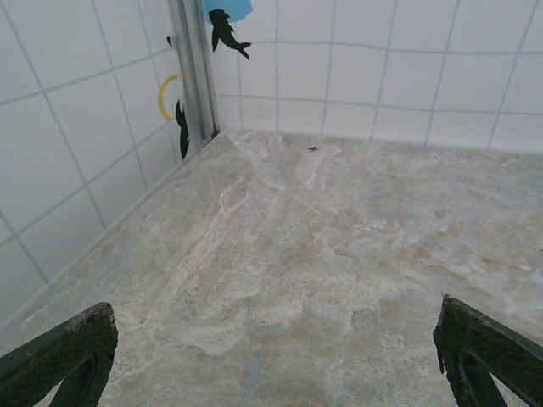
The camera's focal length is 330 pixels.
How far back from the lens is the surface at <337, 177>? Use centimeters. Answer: Estimated at 37.9 cm.
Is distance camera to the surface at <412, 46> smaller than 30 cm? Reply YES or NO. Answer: NO
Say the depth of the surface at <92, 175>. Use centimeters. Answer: I'd estimate 35.7 cm.
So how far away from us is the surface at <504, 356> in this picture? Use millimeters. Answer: Approximately 68 mm.
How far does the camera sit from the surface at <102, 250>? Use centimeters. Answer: I'd estimate 29.8 cm.
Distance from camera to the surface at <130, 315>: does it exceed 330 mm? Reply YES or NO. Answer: NO
